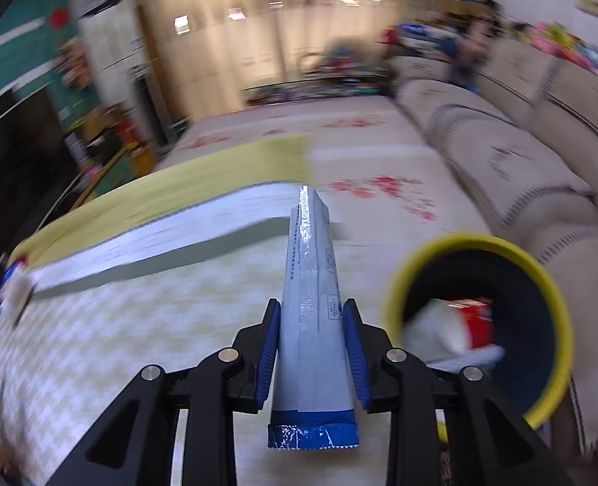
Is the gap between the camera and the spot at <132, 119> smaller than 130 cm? nope
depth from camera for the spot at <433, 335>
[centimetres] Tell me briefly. 24.6 cm from the camera.
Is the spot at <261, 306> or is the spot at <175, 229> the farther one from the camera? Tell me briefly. The more distant is the spot at <175, 229>.
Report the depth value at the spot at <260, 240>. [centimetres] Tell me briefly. Estimated at 21.2 cm.
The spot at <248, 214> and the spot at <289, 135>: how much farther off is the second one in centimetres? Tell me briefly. My estimate is 11.2 cm.
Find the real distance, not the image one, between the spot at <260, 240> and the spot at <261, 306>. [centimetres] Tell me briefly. Around 5.8 cm.
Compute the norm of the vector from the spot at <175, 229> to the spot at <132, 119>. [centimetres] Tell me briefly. I get 230.8 cm.
